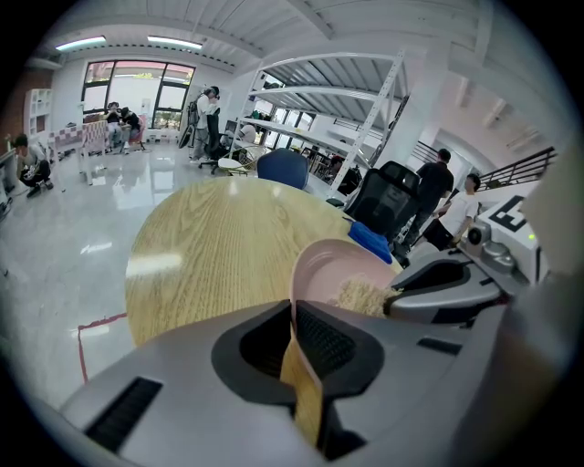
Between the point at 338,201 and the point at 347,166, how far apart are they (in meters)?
0.273

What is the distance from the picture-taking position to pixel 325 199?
3.358 ft

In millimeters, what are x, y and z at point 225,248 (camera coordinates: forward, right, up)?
(168, -84, -20)

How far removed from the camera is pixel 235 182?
33.0cm

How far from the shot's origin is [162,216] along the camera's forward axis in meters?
0.156

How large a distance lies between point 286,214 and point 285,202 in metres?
0.062

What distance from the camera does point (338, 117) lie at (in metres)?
1.335

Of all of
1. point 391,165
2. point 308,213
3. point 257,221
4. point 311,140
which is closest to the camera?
point 257,221

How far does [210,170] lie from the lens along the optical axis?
229.9 cm

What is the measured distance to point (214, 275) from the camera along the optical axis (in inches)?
5.31

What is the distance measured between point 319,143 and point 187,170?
7.700 ft

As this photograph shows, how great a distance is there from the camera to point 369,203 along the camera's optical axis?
43.73 inches

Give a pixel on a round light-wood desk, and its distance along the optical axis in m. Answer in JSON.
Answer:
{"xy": [209, 246], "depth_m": 0.159}

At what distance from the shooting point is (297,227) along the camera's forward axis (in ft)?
0.914

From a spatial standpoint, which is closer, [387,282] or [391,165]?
[387,282]

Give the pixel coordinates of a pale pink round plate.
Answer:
[334,264]

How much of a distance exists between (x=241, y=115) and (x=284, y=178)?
1.708 m

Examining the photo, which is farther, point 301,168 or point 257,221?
point 301,168

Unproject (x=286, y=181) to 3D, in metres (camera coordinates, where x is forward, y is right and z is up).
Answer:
(1.054, -0.037, 0.413)
